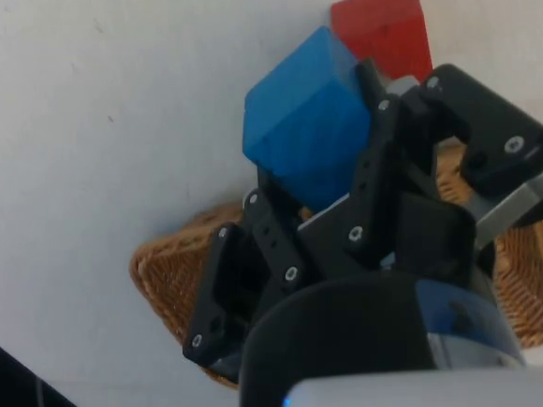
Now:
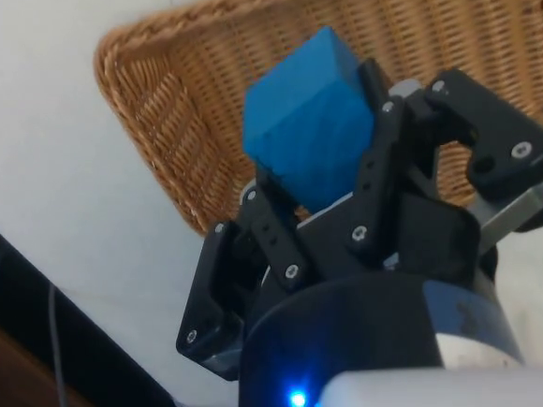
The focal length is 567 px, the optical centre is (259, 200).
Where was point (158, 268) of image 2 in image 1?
[171, 389]
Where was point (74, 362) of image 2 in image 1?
out of view
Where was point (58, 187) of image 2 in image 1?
[81, 330]
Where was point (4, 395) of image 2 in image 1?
out of view
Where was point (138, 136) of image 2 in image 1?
[165, 314]
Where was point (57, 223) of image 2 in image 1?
[78, 357]
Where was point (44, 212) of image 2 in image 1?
[66, 349]
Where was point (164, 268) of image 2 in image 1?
[176, 388]
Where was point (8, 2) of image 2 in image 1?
[46, 200]
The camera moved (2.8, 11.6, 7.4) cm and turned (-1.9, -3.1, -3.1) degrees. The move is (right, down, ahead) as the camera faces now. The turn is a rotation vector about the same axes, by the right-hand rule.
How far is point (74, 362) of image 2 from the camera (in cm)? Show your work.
In image 1: out of view, so can't triangulate
Depth ≈ 81.9 cm
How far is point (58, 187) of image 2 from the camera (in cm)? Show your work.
In image 1: (81, 330)
Lens distortion: small
Corrected for the turn = (81, 330) rotated by (1.9, 3.1, 3.1) degrees = (109, 300)
Shift in y = 300 - 187 = 113 px
Pixels from centre = 300 - 200 = 100 px
Depth = (focal length * move down - pixels from centre * move ahead) / shift = (567 * 11.6 - 100 * 7.4) / 113 = (6577.2 - 740) / 113 = 5837.2 / 113 = 51.7 cm
